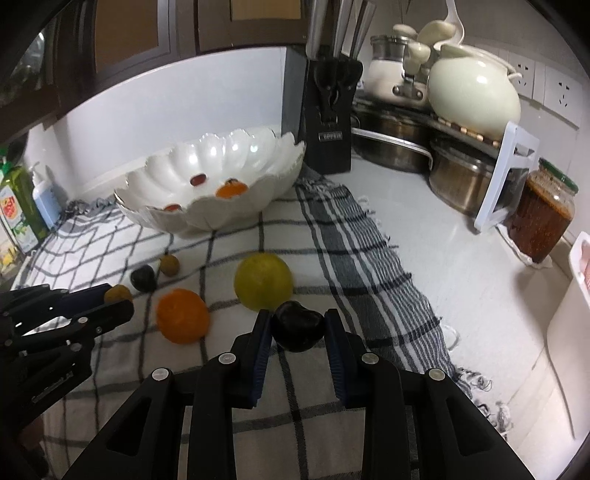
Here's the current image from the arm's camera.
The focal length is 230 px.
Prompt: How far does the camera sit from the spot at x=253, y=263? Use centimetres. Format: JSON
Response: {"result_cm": 17.0}

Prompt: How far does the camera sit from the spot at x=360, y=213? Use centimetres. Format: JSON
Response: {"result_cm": 28.1}

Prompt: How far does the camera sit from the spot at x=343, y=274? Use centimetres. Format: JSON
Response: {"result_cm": 21.1}

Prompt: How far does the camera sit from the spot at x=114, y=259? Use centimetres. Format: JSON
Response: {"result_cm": 23.5}

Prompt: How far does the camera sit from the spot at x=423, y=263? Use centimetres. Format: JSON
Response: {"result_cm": 22.1}

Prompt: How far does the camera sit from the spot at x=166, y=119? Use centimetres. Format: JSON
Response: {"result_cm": 35.6}

